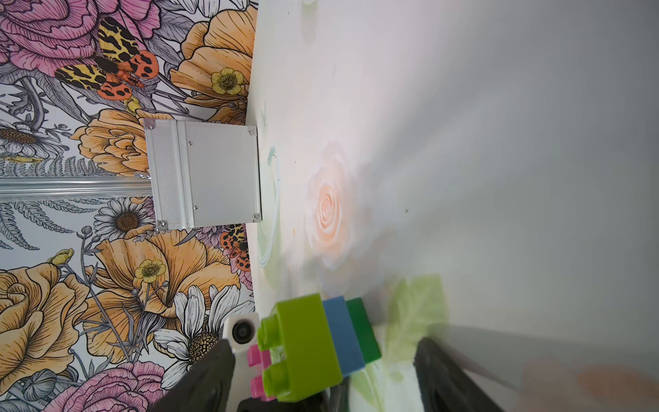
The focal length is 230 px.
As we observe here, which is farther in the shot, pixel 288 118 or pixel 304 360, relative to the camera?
pixel 288 118

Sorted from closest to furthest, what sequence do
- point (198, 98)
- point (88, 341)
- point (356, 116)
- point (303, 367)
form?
point (303, 367)
point (356, 116)
point (198, 98)
point (88, 341)

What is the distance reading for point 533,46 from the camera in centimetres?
5.9

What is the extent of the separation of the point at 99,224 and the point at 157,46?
0.499 metres

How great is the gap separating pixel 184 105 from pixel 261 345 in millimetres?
512

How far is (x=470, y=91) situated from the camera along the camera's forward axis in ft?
0.245

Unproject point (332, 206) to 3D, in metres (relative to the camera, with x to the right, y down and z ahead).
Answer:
(0.007, -0.006, 0.170)

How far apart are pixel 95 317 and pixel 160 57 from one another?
1.921ft

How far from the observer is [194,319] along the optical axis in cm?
64.6

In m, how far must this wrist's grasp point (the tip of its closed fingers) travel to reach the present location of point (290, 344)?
0.019

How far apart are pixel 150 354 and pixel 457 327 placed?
0.761 meters

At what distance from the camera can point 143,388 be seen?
56.6 centimetres

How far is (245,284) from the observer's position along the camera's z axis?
2.372 ft

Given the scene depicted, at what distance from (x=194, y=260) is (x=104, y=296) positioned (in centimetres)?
21.0

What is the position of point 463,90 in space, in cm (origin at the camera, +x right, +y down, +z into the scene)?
(4.7, -3.9, 7.7)

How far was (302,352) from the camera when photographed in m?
0.105

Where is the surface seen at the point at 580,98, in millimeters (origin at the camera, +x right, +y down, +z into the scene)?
(58, -25, 52)

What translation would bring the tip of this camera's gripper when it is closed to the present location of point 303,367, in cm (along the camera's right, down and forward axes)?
(-0.9, 1.2, 0.7)

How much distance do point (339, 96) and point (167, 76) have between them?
41.2 cm

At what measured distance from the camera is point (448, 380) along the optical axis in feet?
0.228

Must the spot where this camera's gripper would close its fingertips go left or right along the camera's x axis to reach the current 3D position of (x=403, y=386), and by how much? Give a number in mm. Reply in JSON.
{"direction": "right", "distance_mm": 39}

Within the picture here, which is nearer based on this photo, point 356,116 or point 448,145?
point 448,145

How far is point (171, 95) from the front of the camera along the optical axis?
0.442 meters

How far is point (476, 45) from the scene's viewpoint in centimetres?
7.2

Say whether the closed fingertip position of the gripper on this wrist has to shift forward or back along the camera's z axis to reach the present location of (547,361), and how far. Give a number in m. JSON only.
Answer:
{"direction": "back", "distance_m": 0.034}

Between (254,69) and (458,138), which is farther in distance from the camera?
(254,69)

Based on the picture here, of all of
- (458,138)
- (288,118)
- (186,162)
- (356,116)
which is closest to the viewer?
(458,138)
